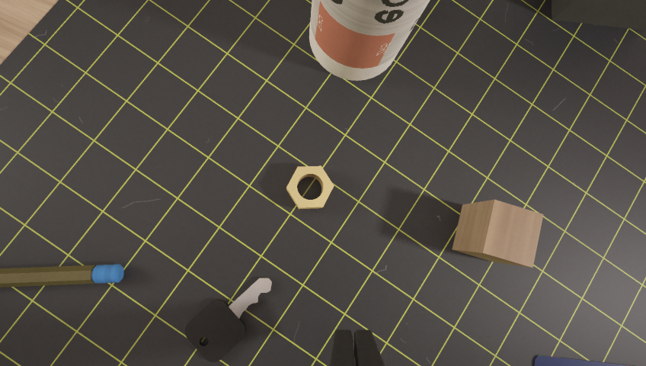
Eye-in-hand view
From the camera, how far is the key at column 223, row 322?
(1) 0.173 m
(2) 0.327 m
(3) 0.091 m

(1) 0.173 m

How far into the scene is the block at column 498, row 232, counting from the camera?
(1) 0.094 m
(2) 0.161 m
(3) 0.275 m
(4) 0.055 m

(2) 0.161 m

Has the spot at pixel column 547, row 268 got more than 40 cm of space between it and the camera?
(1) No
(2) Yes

(1) No

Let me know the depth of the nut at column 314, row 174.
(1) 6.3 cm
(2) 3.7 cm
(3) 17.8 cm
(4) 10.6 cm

(3) 17.8 cm

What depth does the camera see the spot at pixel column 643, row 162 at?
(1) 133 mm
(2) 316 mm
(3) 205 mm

(3) 205 mm

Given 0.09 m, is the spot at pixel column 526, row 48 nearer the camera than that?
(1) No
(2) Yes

(1) No

